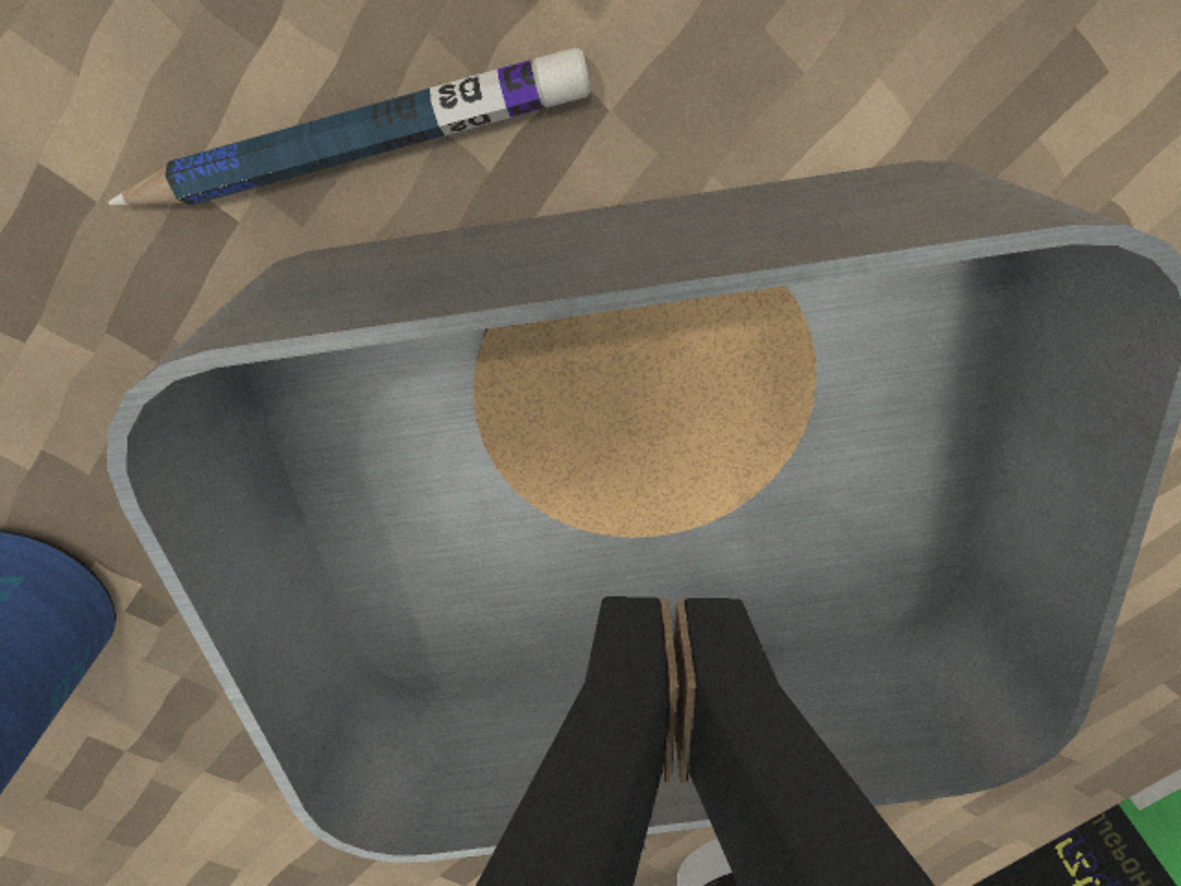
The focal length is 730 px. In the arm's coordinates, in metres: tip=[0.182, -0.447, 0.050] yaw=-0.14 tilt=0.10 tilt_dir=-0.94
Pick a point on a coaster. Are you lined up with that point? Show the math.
Coaster: at (648, 408)
Going straight down, the gripper lands at: (619, 379)
Error right in the picture ≈ 0.008 m
Error up in the picture ≈ -0.008 m
Picture right, in the arm's axes = (cos(yaw), sin(yaw)) = (cos(-0.14), sin(-0.14)) = (0.990, -0.140)
Picture up, in the arm's axes = (-sin(yaw), cos(yaw)) = (0.140, 0.990)
Move = error right · picture right + error up · picture up = 0.008 · (0.990, -0.140) + (-0.008) · (0.140, 0.990) = (0.007, -0.009) m
Target = tip + move = (0.182, -0.447) + (0.007, -0.009) = (0.189, -0.456) m
Distance to move = √(0.007² + (-0.009)²) = 0.011 m
Lined up (within 0.02 m)? 0.011 < 0.02, so yes
